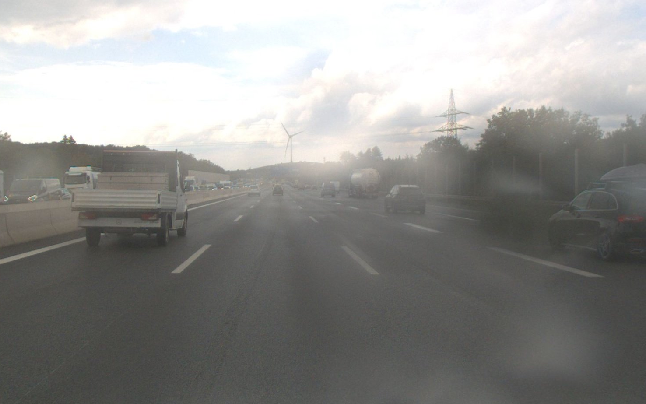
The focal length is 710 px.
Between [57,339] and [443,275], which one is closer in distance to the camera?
[57,339]

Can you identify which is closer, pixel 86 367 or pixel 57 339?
pixel 86 367

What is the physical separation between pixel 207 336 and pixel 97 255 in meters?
8.45

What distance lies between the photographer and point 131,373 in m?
5.68

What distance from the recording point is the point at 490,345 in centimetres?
677

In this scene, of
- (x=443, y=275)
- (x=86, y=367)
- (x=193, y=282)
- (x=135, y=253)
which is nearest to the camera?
(x=86, y=367)

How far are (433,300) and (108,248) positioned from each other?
309 inches

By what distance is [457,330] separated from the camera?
7481mm

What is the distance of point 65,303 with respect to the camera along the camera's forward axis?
878cm

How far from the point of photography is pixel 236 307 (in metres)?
8.71

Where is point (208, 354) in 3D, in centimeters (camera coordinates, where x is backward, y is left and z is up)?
(-646, 105, -133)

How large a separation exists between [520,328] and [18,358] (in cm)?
498

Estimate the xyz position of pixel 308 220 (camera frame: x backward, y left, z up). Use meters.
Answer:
(-30.29, 0.61, -0.75)

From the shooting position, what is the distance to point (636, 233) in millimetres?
14172

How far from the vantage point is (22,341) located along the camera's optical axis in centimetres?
664

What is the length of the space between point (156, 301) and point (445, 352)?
4.11 meters

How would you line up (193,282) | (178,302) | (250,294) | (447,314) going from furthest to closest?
(193,282)
(250,294)
(178,302)
(447,314)

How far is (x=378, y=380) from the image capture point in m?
5.55

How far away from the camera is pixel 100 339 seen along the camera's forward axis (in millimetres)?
6847

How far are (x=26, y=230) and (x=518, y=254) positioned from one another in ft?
40.9

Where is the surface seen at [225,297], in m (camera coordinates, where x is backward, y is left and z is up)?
(-9.36, 1.29, -1.21)

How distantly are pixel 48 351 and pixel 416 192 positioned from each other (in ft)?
112

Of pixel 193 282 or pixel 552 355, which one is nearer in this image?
pixel 552 355
